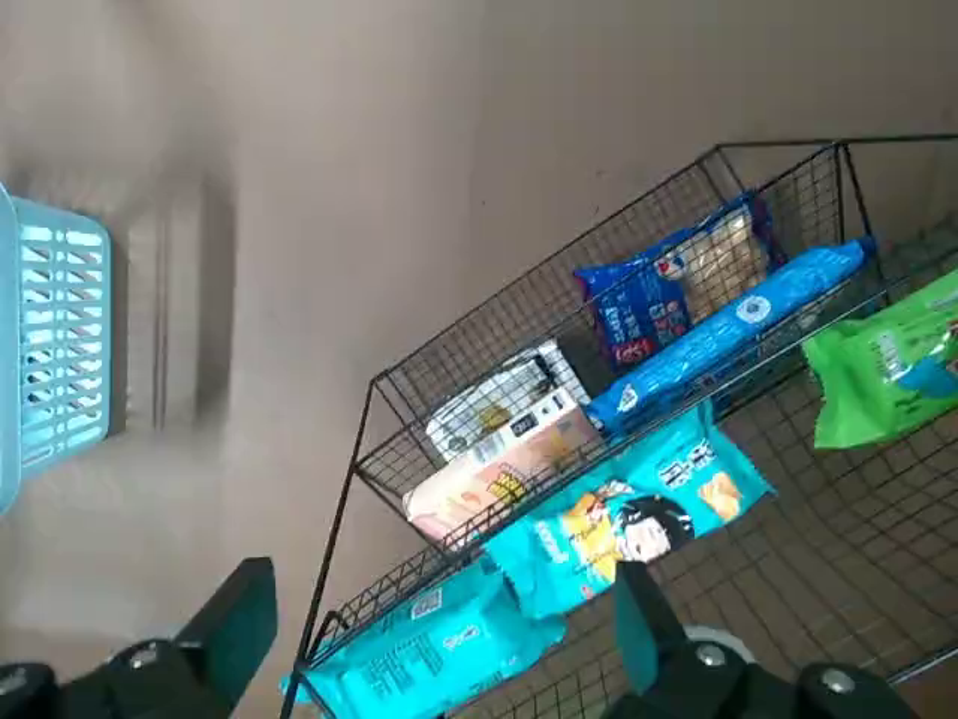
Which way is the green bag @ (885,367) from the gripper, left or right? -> right
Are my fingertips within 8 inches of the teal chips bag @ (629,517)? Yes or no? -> Yes
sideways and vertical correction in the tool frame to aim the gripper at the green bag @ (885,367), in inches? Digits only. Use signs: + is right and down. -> [6.6, -1.7]
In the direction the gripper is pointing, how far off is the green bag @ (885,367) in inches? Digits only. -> 3.0
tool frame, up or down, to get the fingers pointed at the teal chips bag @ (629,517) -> down
